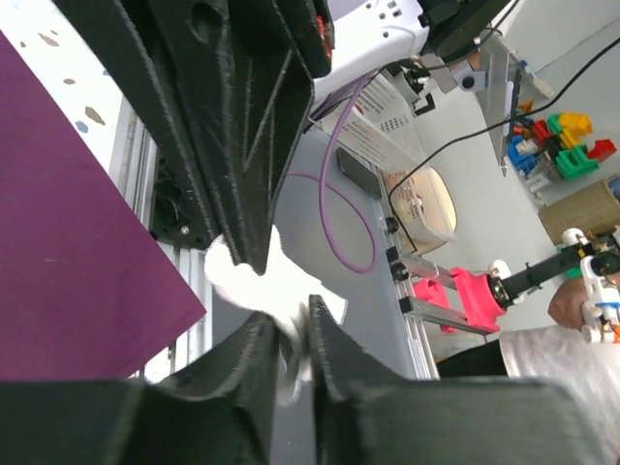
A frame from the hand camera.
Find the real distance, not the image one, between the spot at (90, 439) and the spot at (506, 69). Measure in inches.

~26.3 inches

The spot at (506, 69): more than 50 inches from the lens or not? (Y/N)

N

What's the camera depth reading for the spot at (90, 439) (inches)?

~1.2 inches

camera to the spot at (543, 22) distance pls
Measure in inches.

~86.5 inches

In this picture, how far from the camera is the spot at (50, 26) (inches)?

~17.2 inches

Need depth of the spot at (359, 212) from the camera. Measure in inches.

~30.8 inches

